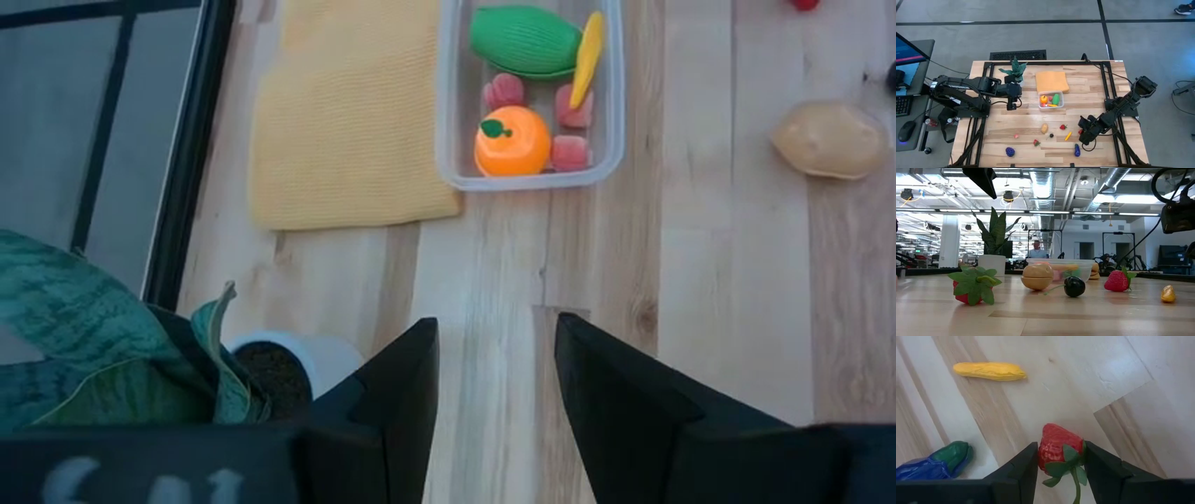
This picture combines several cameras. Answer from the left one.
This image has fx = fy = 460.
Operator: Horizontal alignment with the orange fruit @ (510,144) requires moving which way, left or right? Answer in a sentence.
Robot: To grasp the orange fruit @ (510,144), the jaws have to slide right.
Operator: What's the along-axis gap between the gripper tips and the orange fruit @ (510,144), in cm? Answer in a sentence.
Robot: Counting only the direction the gripper points, the orange fruit @ (510,144) is ahead of the jaw tips by 21.1 centimetres.
